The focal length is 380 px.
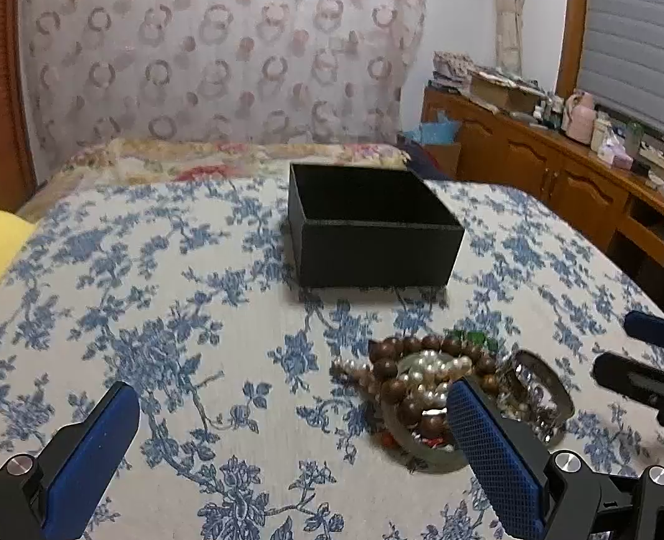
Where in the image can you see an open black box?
(372, 238)

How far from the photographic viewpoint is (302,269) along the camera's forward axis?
11.18 inches

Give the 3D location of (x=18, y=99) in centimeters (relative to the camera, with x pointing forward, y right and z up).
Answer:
(83.8, -100.2, 57.0)

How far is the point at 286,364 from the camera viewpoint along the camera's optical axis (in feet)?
0.755

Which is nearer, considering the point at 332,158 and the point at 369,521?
the point at 369,521

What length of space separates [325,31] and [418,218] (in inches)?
78.48

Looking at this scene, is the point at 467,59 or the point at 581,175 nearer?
the point at 581,175

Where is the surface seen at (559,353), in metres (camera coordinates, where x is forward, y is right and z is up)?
(0.265, 0.186, -0.065)

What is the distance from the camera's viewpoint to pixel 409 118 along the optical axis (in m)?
2.334

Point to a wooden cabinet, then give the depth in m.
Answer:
(574, 176), 1.301 m

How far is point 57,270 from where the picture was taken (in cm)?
27.2

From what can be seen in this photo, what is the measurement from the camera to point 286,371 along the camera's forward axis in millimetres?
226

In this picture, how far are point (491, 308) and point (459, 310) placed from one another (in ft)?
0.108

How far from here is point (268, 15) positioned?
174.0 centimetres

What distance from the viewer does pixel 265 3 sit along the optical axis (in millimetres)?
1696

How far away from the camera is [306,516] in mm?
152

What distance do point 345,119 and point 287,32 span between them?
2.107 feet

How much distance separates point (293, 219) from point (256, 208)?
9.1 centimetres

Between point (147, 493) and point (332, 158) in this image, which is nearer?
point (147, 493)

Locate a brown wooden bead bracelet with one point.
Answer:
(410, 350)
